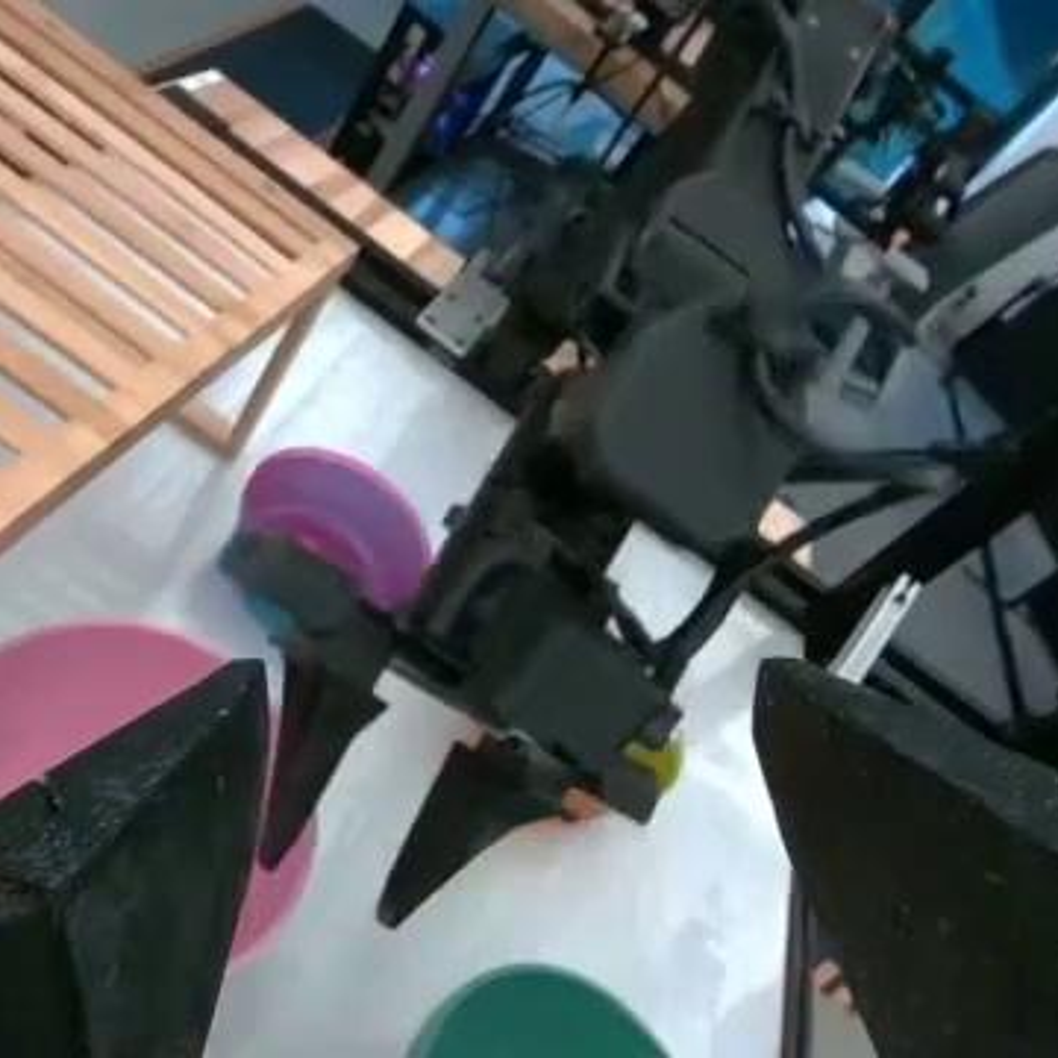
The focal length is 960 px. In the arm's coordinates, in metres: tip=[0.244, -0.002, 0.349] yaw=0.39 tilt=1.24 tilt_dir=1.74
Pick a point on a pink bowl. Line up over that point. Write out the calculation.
Pink bowl: at (72, 680)
Going straight down, the gripper lands: below the image
Error right in the image ≈ -0.019 m
Error up in the image ≈ 0.185 m
Image right, in the arm's axes = (cos(yaw), sin(yaw)) = (cos(0.39), sin(0.39)) = (0.925, 0.380)
Image up, in the arm's axes = (-sin(yaw), cos(yaw)) = (-0.380, 0.925)
Move = error right · image right + error up · image up = -0.019 · (0.925, 0.380) + 0.185 · (-0.380, 0.925) = (-0.088, 0.164) m
New position = tip + move = (0.244, -0.002) + (-0.088, 0.164) = (0.156, 0.162) m
Distance to move = √((-0.088)² + 0.164²) = 0.186 m
Lined up to begin with (within 0.02 m)? 0.186 ≥ 0.02, so no
